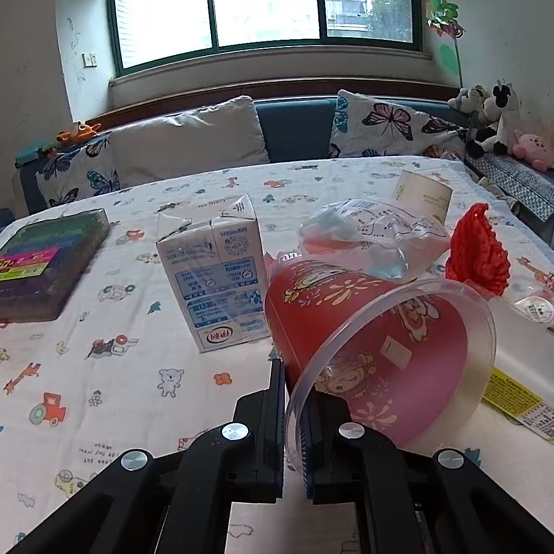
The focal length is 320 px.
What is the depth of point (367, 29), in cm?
155.7
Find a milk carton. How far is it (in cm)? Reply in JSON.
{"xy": [217, 273], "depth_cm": 20.3}
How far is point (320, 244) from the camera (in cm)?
23.9
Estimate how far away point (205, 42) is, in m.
1.559
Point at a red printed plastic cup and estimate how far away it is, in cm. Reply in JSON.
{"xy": [372, 351], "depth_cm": 14.0}
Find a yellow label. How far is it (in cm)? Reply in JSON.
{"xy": [529, 393], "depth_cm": 14.4}
